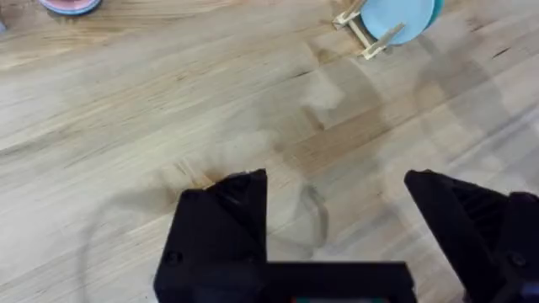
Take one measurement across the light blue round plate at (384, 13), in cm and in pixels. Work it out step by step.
Physical span: about 10.3 cm
Edge pixels: (363, 22), (431, 22)
Apparent span = 431 - 363 = 68 px
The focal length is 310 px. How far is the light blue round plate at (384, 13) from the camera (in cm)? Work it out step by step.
Depth = focal length * physical span / apparent span = 310 * 10.3 / 68 = 47.0 cm
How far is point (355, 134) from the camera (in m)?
0.462
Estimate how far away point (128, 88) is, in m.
0.392
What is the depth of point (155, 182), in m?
0.378
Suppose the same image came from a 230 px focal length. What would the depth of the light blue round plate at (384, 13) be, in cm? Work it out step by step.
Depth = focal length * physical span / apparent span = 230 * 10.3 / 68 = 34.8 cm
